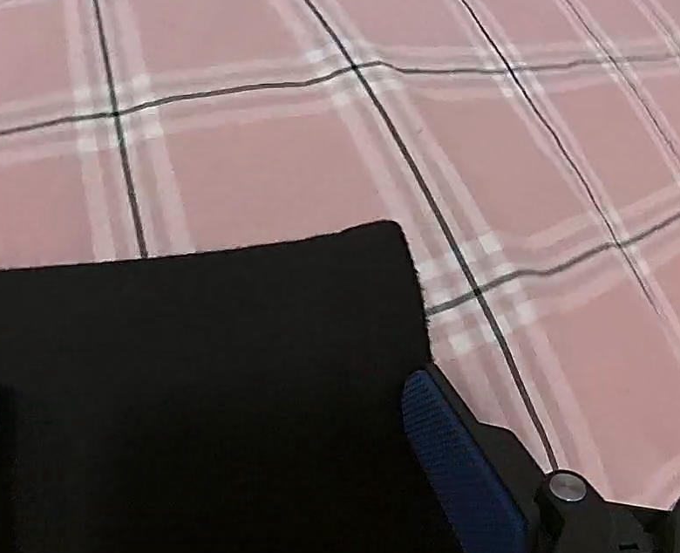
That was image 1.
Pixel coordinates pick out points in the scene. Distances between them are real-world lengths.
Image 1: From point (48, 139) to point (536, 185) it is 6.2 inches.
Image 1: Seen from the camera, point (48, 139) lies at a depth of 5.4 inches.
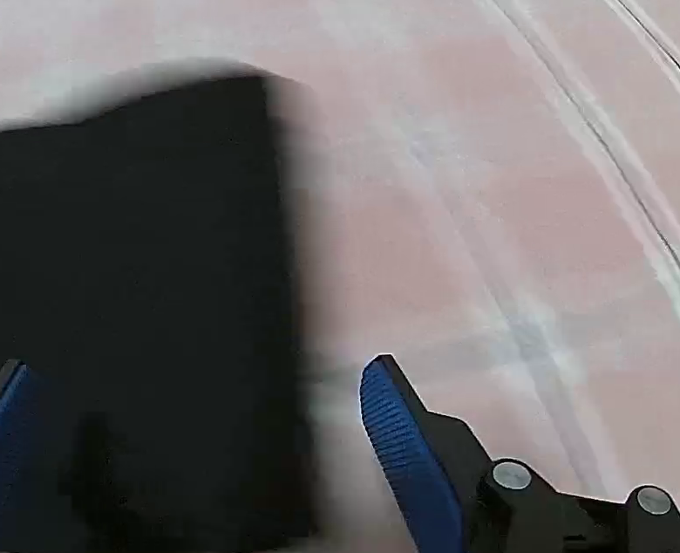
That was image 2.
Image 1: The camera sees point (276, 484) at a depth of 4.2 inches.
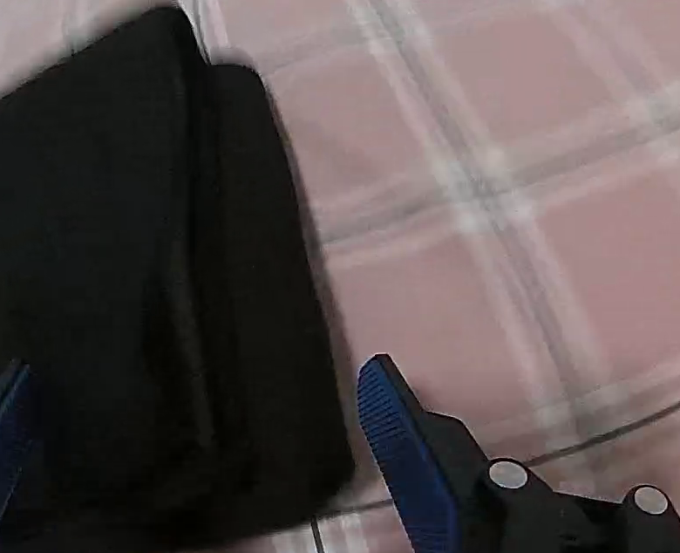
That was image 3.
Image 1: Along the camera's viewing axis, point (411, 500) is 4.4 inches out.
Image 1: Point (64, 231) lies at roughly 4.9 inches from the camera.
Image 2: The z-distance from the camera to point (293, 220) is 7.5 inches.
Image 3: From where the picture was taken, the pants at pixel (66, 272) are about 6.1 inches away.
